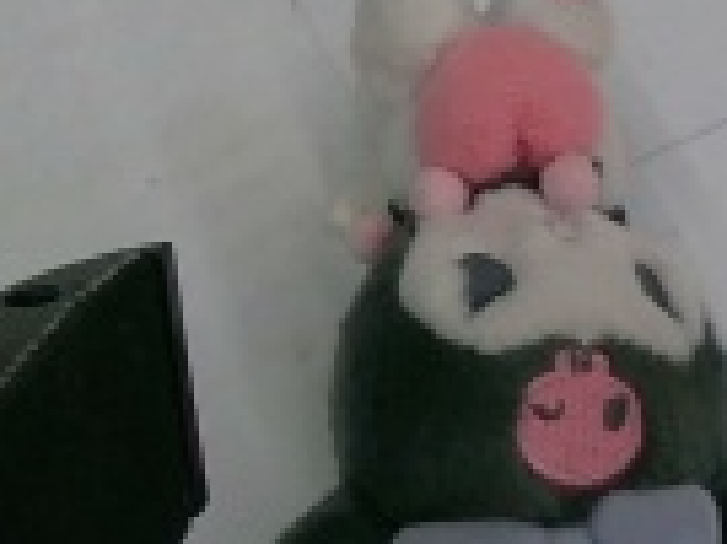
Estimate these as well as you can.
Prompt: Find the difference in distance from the camera, the spot at pixel column 35, row 180 versus the spot at pixel column 697, row 514. Roughly is fine. Say it as you would aloud.
Response: nine centimetres

Prompt: Find the difference in distance from the camera, the spot at pixel column 266, row 239 versus the plush toy @ column 535, row 460. Roughly is fine. Say it as you would aloud.
Response: eight centimetres

Prompt: Find the difference in distance from the camera, the spot at pixel column 665, row 239 versus the spot at pixel column 121, row 385. Roughly is fine. Say it as you would aloud.
Response: fourteen centimetres

Prompt: Checking: how far is the spot at pixel column 697, row 239 from my camera right now? Roughly is fine. Say it as you would aloud.
Response: twenty-two centimetres

Prompt: I want to know how far the spot at pixel column 239, row 438 is from the camera. Roughly is fine. Say it as you would aloud.
Response: twenty-two centimetres

